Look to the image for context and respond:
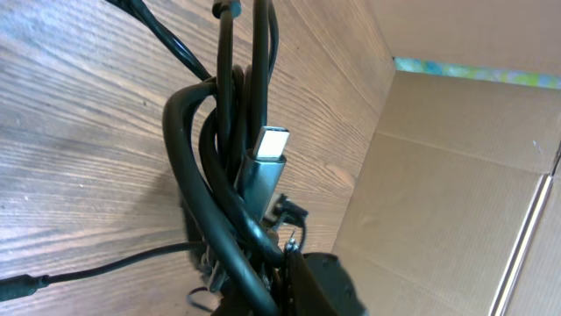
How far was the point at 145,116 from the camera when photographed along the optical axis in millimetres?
318

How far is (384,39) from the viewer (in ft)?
2.521

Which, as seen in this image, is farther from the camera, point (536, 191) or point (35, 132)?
point (536, 191)

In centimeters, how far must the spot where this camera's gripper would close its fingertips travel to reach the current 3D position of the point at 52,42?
27.1

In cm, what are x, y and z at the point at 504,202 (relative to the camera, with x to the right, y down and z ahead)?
(56.1, 11.0, 70.9)

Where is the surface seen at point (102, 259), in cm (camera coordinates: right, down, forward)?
(-20.6, 11.6, 32.5)

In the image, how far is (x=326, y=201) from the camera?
2.562 ft

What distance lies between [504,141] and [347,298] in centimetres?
74.5

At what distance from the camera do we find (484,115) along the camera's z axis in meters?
0.764

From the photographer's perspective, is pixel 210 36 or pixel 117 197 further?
pixel 210 36

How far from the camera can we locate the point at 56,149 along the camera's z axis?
0.854 feet

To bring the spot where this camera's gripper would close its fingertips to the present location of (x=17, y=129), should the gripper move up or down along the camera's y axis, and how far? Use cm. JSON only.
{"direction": "up", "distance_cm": 5.8}

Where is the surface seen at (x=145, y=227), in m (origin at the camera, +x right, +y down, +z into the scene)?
(-0.171, 0.087, 0.358)

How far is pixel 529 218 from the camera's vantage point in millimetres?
679

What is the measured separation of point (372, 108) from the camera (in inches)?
33.37

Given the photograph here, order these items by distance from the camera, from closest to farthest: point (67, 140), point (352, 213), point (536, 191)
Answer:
point (67, 140) < point (536, 191) < point (352, 213)

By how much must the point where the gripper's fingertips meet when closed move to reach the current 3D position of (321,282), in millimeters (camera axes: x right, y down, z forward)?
(32, 64, 128)

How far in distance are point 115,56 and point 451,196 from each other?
825 mm

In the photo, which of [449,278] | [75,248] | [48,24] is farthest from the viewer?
[449,278]

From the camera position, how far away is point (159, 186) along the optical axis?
0.357 metres

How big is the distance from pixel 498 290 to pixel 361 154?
478 millimetres

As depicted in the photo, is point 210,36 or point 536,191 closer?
point 210,36

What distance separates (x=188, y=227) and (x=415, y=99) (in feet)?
2.510

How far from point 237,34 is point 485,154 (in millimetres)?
718

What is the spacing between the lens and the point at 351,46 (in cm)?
64.0

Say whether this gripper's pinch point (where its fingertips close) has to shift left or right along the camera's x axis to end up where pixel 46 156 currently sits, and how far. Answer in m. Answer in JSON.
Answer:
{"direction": "left", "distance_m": 0.212}

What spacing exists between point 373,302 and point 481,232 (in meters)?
0.354
